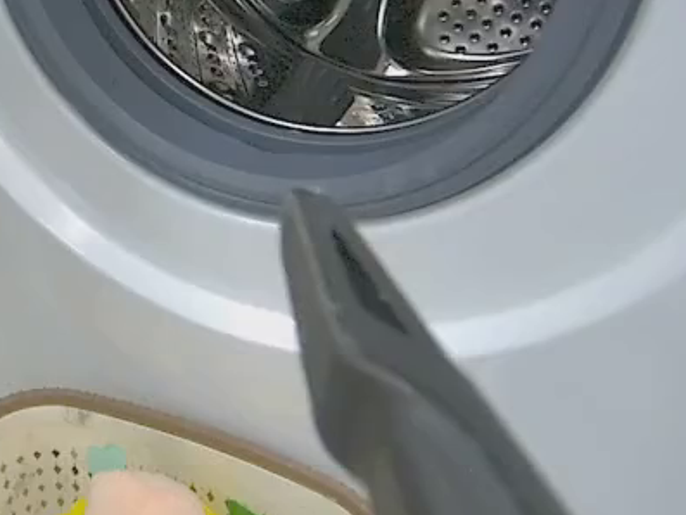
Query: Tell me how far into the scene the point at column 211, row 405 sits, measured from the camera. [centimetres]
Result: about 58.0 centimetres
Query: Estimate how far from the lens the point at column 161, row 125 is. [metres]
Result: about 0.506 metres
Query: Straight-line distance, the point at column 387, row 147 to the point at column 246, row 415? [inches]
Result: about 8.2 inches
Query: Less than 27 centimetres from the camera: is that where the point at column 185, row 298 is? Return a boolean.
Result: false
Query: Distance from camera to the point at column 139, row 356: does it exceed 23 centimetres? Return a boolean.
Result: true
